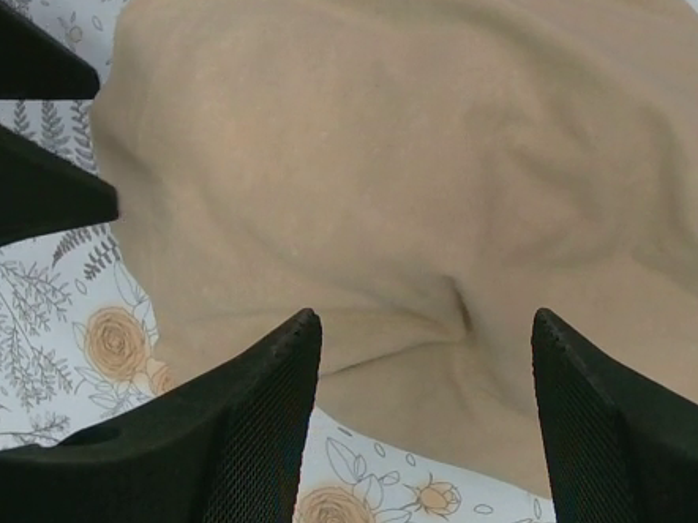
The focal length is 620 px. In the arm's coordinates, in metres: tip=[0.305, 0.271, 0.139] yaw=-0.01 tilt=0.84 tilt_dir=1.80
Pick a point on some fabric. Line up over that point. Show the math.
Fabric: at (446, 125)
Where the gripper would land: (482, 281)
Gap right in the picture: about -0.013 m
Gap up in the picture: about 0.056 m
Picture right, in the arm's axes = (cos(yaw), sin(yaw)) = (cos(-0.01), sin(-0.01)) = (1.000, -0.010)
Picture up, in the arm's axes = (-sin(yaw), cos(yaw)) = (0.010, 1.000)
Move = gap right * picture right + gap up * picture up = -0.013 * (1.000, -0.010) + 0.056 * (0.010, 1.000) = (-0.012, 0.056) m
New position = tip + move = (0.305, 0.271) + (-0.012, 0.056) = (0.293, 0.327) m
Distance to move = sqrt((-0.012)^2 + 0.056^2) = 0.057 m
Lined up before moving (within 0.02 m)? 0.057 >= 0.02, so no
